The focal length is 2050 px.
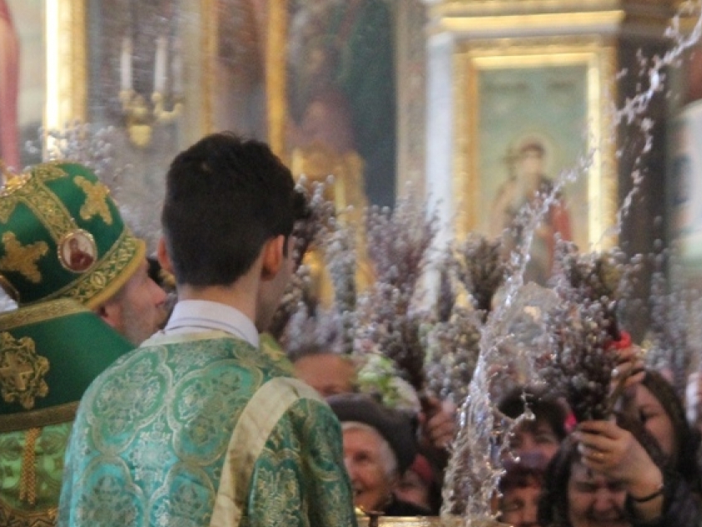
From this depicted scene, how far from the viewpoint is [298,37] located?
10.3 meters

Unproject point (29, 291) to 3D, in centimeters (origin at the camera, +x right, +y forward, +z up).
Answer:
(-59, 372, -5)

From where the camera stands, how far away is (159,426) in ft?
9.10

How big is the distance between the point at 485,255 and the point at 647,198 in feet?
8.62

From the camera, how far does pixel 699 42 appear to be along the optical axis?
33.2ft

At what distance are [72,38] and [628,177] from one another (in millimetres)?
2824

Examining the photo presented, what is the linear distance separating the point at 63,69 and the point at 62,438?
6764mm

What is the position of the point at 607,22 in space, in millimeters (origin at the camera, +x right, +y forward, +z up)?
(1242, 10016, 1169)

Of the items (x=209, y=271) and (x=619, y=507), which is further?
(x=619, y=507)

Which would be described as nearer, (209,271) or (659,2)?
(209,271)

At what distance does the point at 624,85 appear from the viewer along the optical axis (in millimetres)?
10097

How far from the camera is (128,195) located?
32.4 ft

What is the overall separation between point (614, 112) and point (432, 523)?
23.4 ft

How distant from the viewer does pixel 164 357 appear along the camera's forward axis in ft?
9.21

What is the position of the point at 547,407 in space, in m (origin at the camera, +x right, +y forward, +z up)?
(0.57, 5.90, -0.42)

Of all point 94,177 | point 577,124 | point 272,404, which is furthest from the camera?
point 577,124

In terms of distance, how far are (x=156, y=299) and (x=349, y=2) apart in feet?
21.7

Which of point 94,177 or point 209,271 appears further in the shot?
point 94,177

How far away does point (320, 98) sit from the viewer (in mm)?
10287

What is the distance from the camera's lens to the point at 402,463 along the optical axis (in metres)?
5.08

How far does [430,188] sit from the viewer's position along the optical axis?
33.2ft

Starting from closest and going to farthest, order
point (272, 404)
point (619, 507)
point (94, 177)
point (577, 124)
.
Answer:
1. point (272, 404)
2. point (94, 177)
3. point (619, 507)
4. point (577, 124)

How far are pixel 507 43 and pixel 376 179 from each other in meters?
0.93
